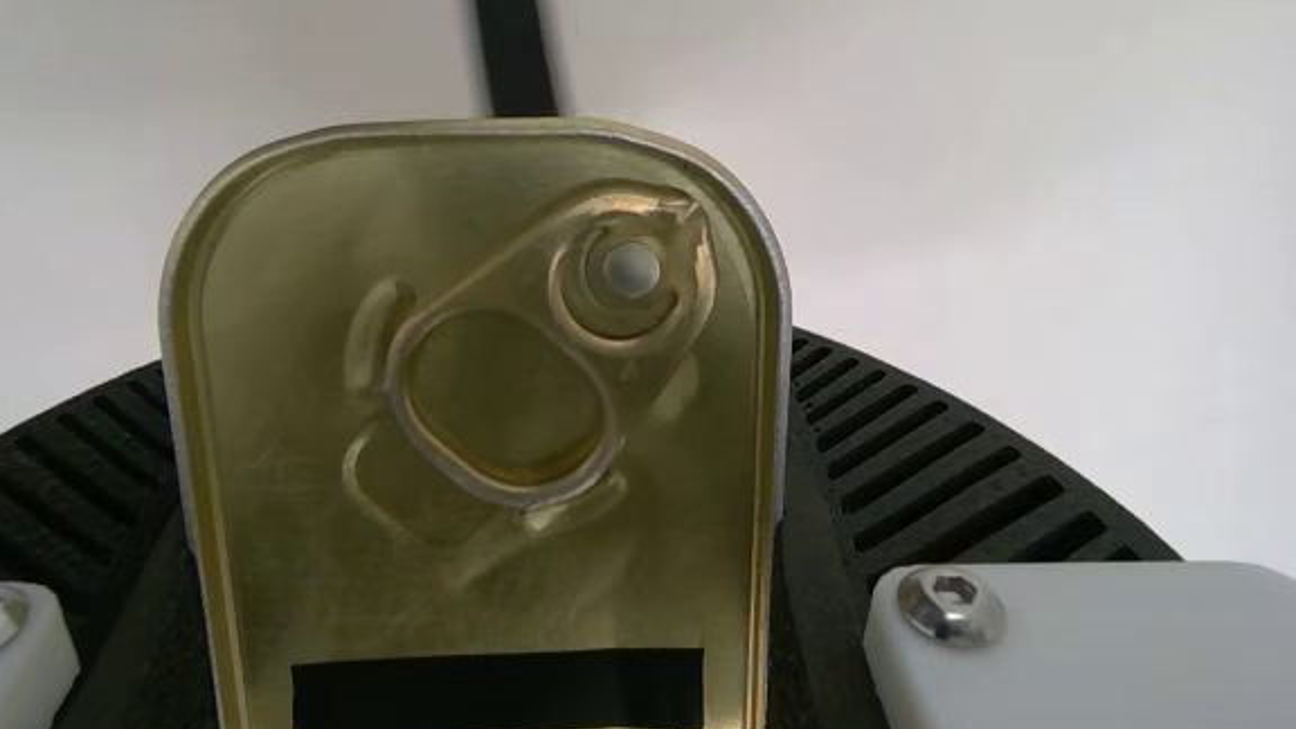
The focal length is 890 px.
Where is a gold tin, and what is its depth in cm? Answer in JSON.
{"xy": [478, 349], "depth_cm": 7.8}
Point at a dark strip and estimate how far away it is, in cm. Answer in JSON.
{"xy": [363, 703], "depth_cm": 8.3}
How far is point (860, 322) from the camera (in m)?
0.220
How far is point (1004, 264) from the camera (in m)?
0.219
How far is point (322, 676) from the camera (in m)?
0.082
